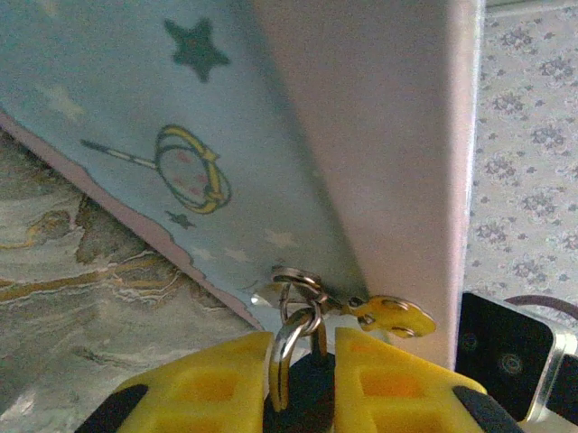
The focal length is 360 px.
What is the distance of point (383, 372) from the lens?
0.230ft

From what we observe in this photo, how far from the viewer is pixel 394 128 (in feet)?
0.159

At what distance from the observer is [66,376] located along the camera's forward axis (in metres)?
0.086

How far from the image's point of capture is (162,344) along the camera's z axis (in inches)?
4.44

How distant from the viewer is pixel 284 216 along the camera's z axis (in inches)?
2.87

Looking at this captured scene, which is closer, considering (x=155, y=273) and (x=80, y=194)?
(x=80, y=194)

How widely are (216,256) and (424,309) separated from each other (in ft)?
0.184

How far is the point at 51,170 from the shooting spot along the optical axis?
7.7 cm

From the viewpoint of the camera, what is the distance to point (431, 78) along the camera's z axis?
0.042 metres

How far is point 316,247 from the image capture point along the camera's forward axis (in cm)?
7.9

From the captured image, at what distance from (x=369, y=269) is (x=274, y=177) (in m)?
0.032

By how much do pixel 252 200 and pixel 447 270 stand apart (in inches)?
1.64

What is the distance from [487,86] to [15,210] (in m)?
0.721

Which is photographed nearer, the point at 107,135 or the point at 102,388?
the point at 107,135

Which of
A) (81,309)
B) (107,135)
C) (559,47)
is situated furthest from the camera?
(559,47)

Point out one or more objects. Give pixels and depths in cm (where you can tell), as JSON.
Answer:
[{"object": "gold key", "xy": [394, 314], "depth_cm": 8.6}, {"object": "key ring", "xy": [298, 280]}, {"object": "padlock", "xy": [312, 390], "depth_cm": 7.8}]

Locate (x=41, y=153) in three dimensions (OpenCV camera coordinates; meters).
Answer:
(-0.050, -0.013, 0.071)

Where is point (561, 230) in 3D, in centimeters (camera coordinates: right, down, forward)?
(43.1, 2.2, 55.1)
